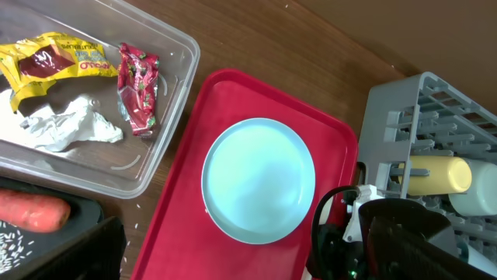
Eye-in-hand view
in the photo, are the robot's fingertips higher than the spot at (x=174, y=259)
Yes.
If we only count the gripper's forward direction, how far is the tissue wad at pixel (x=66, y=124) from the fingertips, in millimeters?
202 millimeters ahead.
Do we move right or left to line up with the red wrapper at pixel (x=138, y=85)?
Left.
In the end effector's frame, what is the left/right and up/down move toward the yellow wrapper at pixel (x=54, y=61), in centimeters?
You'd move 20.9 centimeters to the left and 3.0 centimeters up.
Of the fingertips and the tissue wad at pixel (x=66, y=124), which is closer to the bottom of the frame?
The fingertips are closer to the bottom edge than the tissue wad at pixel (x=66, y=124).
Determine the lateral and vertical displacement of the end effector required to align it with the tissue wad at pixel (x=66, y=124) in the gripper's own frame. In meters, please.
The in-plane displacement from the gripper axis to the tissue wad at pixel (x=66, y=124) amounts to 0.215 meters to the left and 0.041 meters down.
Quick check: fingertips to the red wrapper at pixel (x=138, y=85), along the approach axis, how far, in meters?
About 0.254 meters along the axis.
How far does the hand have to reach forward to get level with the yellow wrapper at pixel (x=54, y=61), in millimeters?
208 millimeters.
